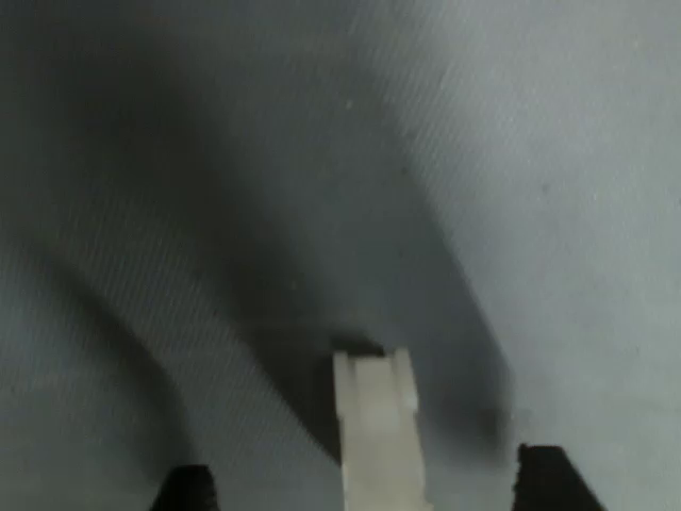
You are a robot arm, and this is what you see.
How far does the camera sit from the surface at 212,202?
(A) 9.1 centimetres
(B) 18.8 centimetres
(A)
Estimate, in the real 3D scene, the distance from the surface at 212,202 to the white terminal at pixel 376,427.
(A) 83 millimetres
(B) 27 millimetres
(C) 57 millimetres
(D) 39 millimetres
(D)
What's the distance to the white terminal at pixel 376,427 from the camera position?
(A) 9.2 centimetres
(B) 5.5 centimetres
(A)
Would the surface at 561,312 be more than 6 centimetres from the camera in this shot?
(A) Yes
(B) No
(A)
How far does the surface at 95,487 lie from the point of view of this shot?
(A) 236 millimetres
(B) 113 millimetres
(B)
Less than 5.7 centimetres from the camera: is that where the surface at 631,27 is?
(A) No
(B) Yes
(A)
